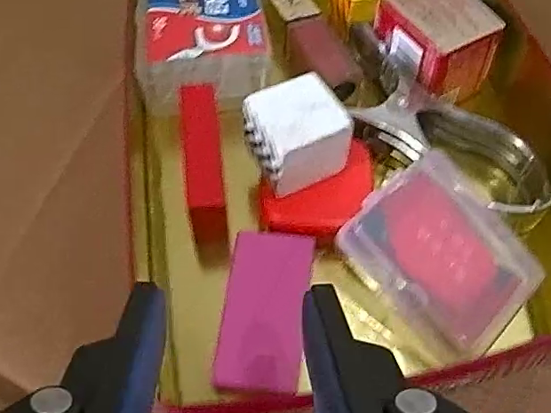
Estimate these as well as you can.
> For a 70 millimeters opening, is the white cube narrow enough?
Yes
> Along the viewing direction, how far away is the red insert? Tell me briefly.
190 millimeters or so.
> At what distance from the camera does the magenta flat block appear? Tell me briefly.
Approximately 192 millimeters.
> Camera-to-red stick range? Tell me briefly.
Its depth is about 223 millimeters.
